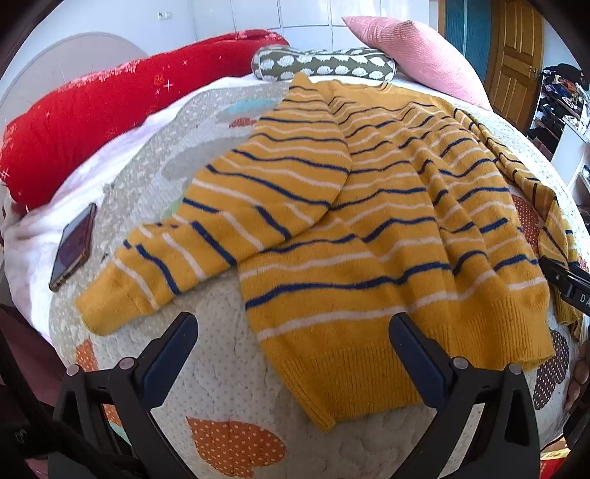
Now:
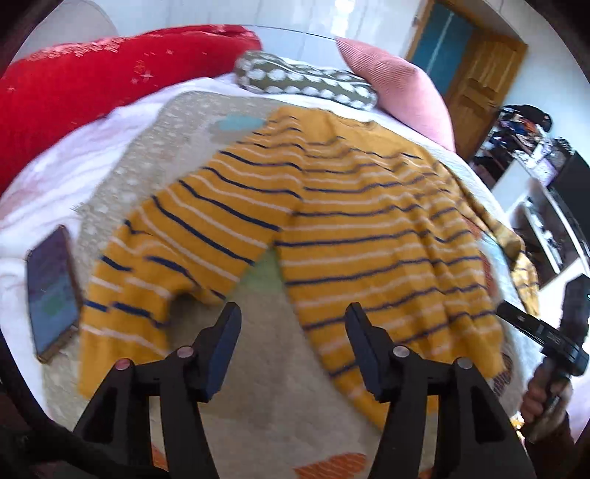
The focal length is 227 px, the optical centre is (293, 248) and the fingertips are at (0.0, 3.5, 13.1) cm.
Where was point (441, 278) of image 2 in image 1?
[449, 215]
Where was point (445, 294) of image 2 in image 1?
[453, 234]
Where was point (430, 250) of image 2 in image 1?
[432, 182]
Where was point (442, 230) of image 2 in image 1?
[454, 164]
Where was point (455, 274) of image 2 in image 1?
[470, 209]
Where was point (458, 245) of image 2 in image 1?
[476, 176]
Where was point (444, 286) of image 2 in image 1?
[453, 224]
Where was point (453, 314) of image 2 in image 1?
[461, 256]
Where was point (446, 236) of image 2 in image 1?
[461, 171]
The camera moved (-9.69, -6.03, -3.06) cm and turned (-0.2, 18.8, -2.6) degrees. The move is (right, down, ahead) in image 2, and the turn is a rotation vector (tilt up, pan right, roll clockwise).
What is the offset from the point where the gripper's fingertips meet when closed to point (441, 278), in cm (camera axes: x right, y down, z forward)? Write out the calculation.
Same point in image 1: (449, 215)
Lens distortion: too large to triangulate
Depth by eye ≈ 21.7 cm
Right of the camera ≈ 16.9 cm
Down from the camera ≈ 3.5 cm
Offset = (right, down, depth) − fingertips = (16.9, 3.5, 21.7) − (0.0, 3.5, 13.1) = (16.9, 0.0, 8.6) cm
Between the fingers? no
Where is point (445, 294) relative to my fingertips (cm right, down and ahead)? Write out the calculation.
Same point in image 1: (453, 234)
Lens distortion: too large to triangulate
Depth by eye ≈ 20.7 cm
Right of the camera ≈ 16.9 cm
Down from the camera ≈ 5.2 cm
Offset = (right, down, depth) − fingertips = (16.9, 5.2, 20.7) − (0.0, 3.5, 13.1) = (16.9, 1.7, 7.6) cm
Between the fingers? no
